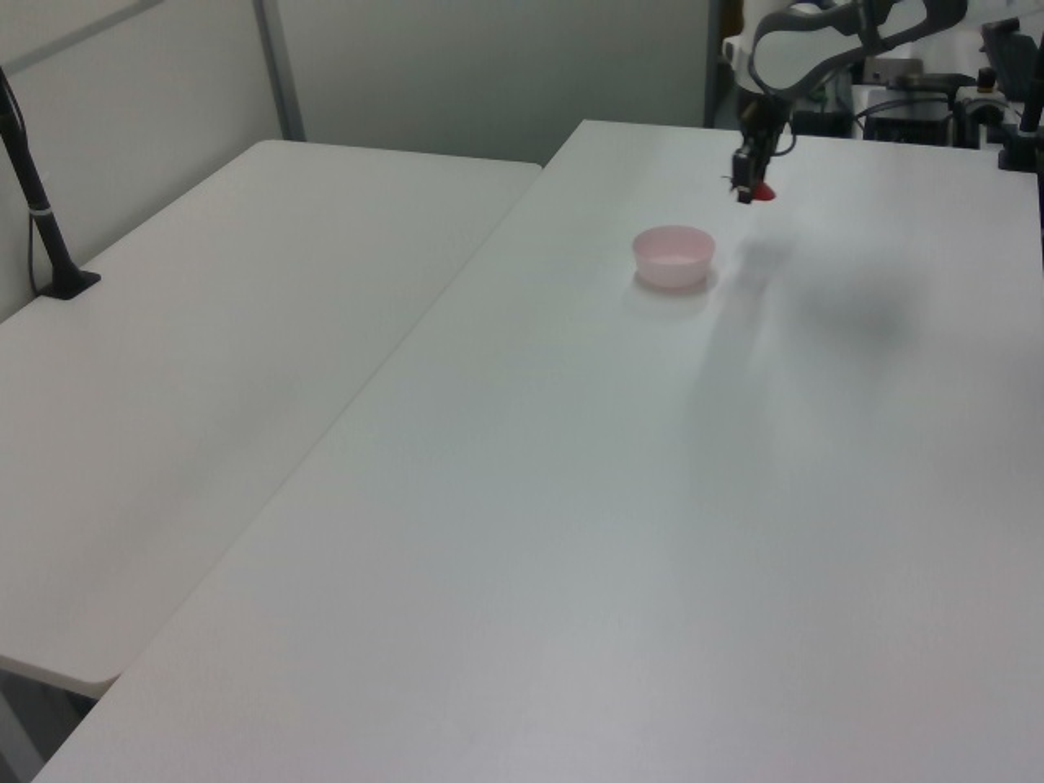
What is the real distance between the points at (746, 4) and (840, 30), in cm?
19.5
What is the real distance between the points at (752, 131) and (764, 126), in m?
0.017
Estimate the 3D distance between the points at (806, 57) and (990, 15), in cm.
19.1
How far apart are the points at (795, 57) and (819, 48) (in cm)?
3.0
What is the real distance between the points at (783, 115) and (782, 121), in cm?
0.9
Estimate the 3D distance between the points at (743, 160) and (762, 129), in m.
0.047
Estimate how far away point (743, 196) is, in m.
1.426
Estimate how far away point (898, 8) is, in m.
1.032
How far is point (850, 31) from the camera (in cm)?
107.4
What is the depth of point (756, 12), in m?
1.229
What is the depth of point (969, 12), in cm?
100.6
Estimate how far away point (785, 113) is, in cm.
132.9
